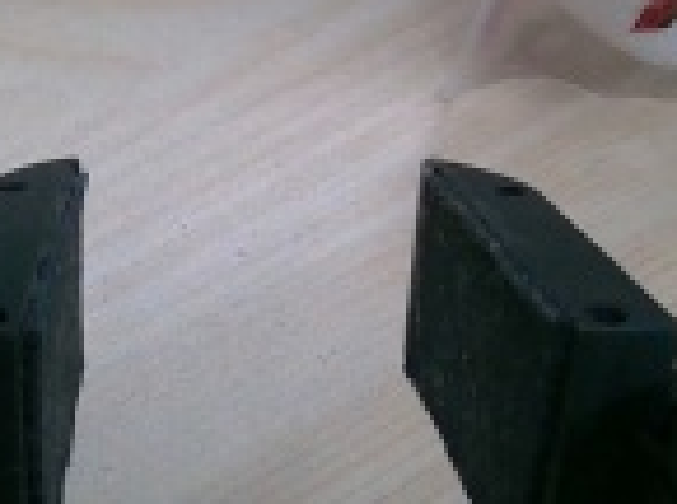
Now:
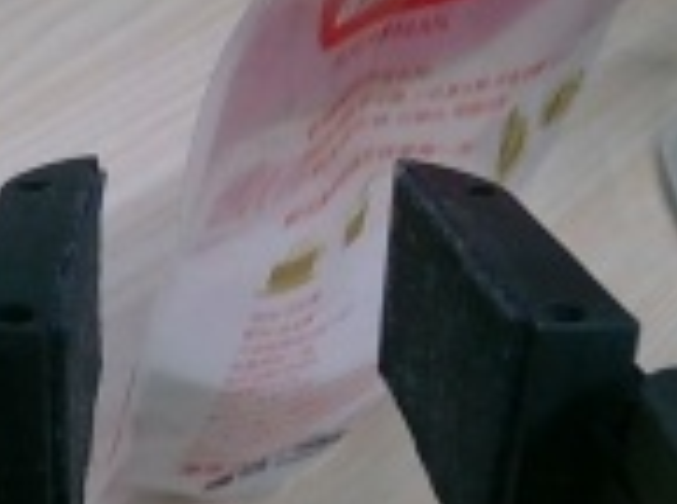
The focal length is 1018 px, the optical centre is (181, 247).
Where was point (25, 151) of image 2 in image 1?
out of view
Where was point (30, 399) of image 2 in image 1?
on the gripper
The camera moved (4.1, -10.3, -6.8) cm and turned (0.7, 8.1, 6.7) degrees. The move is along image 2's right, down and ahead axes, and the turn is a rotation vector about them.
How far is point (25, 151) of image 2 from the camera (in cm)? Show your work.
Same point in image 1: out of view, so can't triangulate
Estimated depth: about 32.6 cm
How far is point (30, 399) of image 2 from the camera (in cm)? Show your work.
Same point in image 1: it moves with the camera, so can't triangulate
Estimated depth: about 8.0 cm
